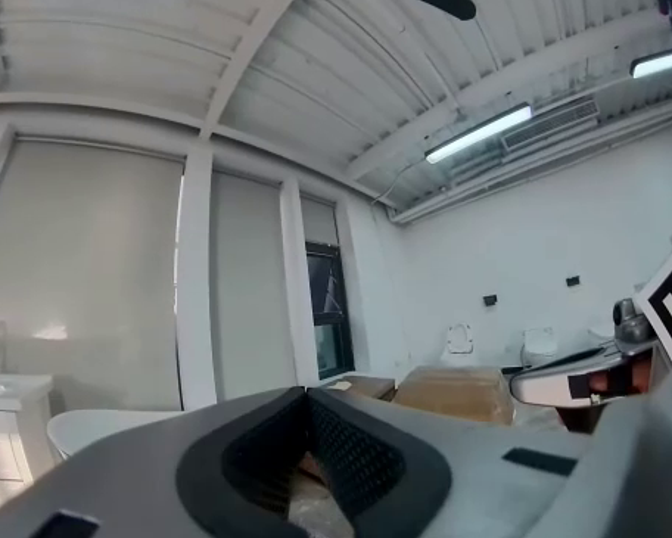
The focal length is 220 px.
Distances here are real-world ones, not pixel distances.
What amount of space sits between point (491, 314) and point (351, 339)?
202.9 cm

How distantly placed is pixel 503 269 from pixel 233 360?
135.45 inches

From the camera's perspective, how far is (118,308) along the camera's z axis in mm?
1030

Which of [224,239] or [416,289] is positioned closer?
[224,239]

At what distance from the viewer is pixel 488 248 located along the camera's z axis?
115.88 inches

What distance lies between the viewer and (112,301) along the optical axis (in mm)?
1012

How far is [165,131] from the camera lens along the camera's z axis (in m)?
1.34

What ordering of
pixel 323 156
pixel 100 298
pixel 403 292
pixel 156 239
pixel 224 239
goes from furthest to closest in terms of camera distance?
pixel 403 292 → pixel 323 156 → pixel 224 239 → pixel 156 239 → pixel 100 298

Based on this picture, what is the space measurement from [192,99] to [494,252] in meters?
3.88

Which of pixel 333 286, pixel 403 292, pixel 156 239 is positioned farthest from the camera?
pixel 403 292

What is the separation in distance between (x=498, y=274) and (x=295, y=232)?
2.79m

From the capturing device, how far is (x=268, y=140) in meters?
1.88

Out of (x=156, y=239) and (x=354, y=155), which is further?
(x=354, y=155)

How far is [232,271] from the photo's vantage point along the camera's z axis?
172.2 cm

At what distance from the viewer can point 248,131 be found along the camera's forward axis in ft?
5.73

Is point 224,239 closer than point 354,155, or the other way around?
point 224,239

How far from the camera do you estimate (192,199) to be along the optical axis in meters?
1.50

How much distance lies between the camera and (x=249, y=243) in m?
1.91

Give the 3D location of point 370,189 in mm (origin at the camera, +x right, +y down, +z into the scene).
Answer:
(485, -1087, 2993)

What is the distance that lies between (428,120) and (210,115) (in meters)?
1.98

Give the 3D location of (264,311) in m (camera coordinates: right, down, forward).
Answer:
(-0.618, 0.374, 1.850)

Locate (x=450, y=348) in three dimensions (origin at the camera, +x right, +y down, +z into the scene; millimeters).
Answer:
(1585, 1067, 2846)

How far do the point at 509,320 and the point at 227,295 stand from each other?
11.283 feet
